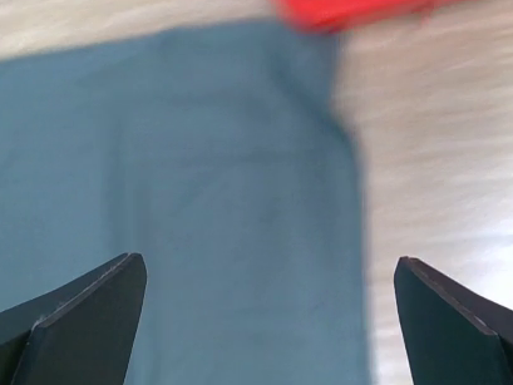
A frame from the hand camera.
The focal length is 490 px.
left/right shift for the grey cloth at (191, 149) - 53 mm left.
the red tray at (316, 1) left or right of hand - Right.
